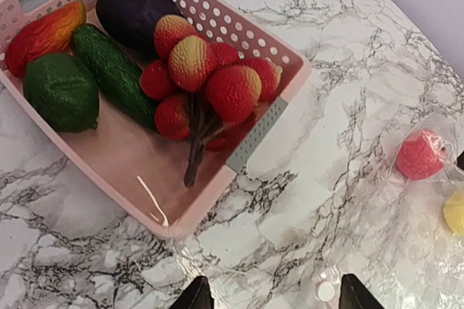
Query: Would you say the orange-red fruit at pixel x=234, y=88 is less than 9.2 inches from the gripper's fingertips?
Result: yes
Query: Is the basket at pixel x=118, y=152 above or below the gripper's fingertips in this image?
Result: above
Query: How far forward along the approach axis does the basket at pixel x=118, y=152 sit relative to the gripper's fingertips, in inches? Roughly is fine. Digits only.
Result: 6
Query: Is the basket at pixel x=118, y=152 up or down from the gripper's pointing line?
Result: down
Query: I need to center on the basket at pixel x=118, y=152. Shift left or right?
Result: left
